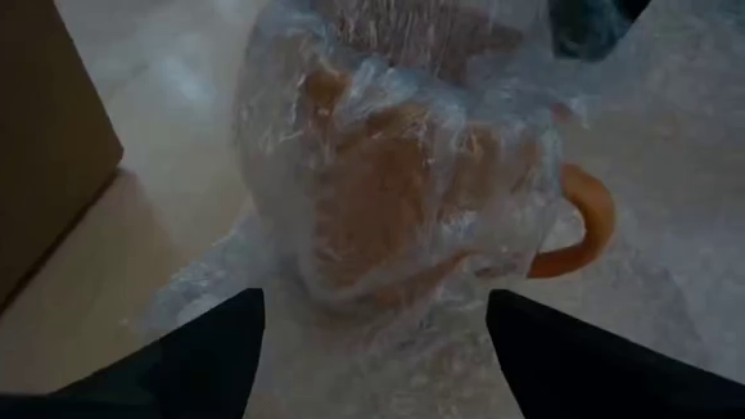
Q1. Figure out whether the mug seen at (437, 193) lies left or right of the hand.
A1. right

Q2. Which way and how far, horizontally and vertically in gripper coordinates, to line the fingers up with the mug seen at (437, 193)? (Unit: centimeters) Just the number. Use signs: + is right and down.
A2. (1.8, -2.6)

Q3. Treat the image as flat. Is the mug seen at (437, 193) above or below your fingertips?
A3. above

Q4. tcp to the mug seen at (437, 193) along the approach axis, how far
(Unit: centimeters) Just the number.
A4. 1.7

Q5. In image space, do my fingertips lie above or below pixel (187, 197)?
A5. below

